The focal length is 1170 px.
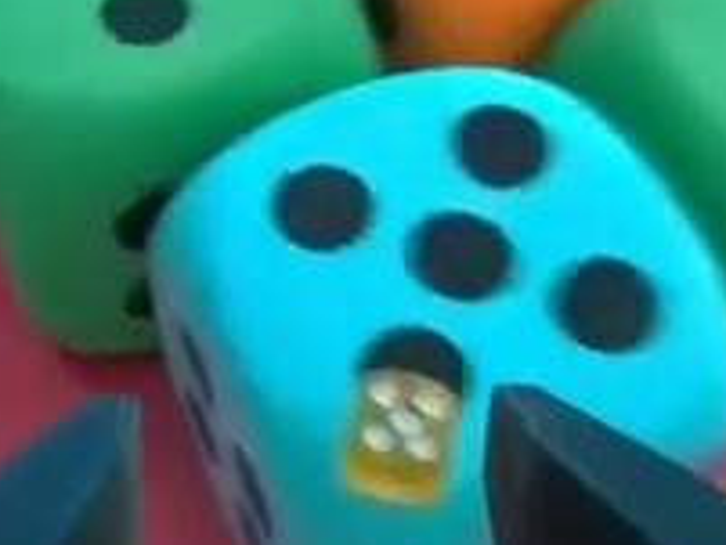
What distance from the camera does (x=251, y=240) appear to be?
0.188m

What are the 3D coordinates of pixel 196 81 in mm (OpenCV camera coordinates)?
(-29, -33, 203)

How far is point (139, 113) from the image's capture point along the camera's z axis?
20.0 cm

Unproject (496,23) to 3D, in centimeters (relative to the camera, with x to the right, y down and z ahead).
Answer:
(2.5, -4.8, 23.2)

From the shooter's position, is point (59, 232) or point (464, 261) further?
point (59, 232)

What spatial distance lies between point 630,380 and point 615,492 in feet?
0.316

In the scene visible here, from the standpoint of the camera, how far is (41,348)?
0.263 m

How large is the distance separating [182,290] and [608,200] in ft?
0.232

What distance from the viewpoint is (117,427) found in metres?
0.095

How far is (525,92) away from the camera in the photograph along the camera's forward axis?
207 mm

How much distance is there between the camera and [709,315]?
0.187 metres

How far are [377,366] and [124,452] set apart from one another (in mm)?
88

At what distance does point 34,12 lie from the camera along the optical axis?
210mm

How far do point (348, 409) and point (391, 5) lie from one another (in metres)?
0.099

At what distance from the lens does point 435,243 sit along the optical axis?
189 millimetres
